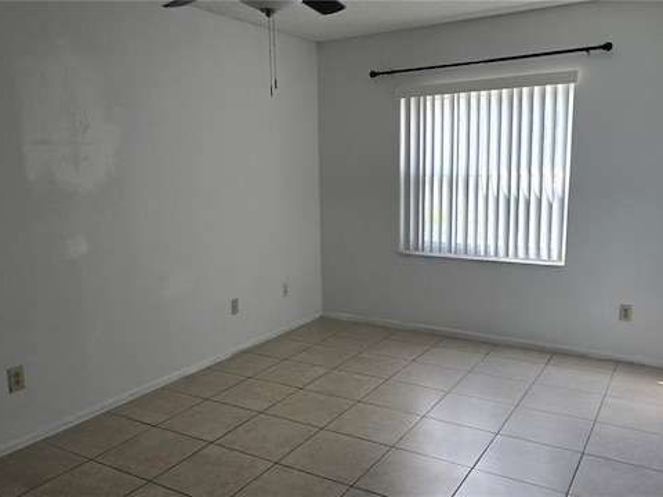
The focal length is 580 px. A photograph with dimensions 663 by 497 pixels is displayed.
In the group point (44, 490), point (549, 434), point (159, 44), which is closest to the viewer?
point (44, 490)

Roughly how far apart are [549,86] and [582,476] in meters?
2.57

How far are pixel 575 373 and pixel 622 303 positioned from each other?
60cm

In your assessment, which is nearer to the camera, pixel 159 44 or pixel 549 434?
pixel 549 434

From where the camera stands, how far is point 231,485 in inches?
98.7

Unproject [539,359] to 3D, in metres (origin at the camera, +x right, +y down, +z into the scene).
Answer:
(1.43, 0.77, 4.04)

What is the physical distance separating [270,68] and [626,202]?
8.79 ft

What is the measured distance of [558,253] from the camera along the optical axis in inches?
161

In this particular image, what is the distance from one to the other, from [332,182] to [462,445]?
2.74 meters

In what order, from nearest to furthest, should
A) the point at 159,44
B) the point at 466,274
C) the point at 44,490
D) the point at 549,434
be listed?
the point at 44,490
the point at 549,434
the point at 159,44
the point at 466,274

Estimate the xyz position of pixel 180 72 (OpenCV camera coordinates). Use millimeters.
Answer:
(-949, -1105, 3643)

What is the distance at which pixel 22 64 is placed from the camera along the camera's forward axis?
2748 millimetres

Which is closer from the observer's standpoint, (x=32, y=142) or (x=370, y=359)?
(x=32, y=142)

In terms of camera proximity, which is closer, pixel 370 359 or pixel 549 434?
pixel 549 434

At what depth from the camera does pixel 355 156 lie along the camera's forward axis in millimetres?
4870

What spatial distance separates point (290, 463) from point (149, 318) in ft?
4.57

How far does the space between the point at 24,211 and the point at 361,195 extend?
274 cm

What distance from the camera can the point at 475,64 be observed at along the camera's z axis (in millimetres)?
4228

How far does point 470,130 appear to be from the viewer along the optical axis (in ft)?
14.2

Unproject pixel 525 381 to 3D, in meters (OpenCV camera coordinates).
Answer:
(1.20, 0.83, 3.63)

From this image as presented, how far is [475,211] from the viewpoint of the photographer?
4.37 m

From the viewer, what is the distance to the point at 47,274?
2.93 metres

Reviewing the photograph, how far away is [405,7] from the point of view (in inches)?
152
